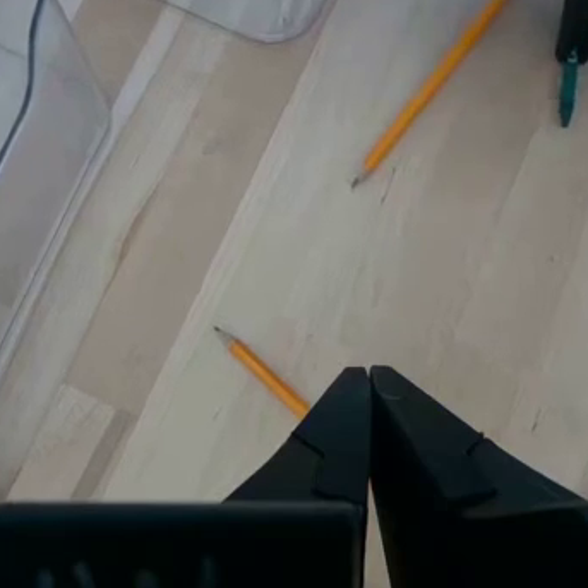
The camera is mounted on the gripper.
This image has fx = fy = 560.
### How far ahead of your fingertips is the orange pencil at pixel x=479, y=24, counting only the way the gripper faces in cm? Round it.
28 centimeters.

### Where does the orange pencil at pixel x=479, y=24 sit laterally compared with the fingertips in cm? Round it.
9 centimeters right.

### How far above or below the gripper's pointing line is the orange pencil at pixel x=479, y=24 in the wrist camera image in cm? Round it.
10 centimeters up.

